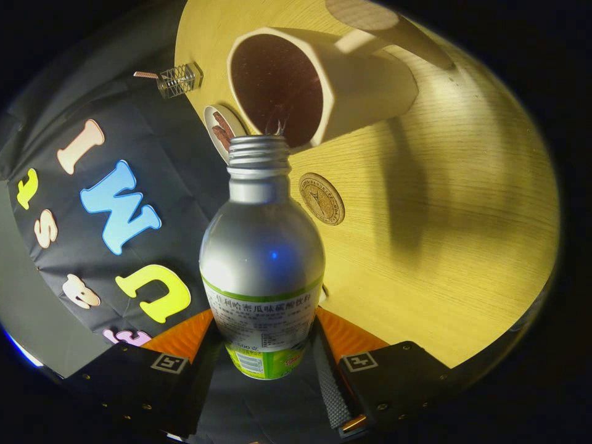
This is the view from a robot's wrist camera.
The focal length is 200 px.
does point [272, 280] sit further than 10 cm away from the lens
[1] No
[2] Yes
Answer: [1] No
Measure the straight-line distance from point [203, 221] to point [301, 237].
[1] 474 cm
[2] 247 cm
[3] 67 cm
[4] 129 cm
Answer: [3] 67 cm
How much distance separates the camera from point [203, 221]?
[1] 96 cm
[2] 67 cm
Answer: [2] 67 cm
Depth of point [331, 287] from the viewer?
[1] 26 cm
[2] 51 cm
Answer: [2] 51 cm
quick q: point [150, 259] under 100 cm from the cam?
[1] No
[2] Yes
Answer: [2] Yes
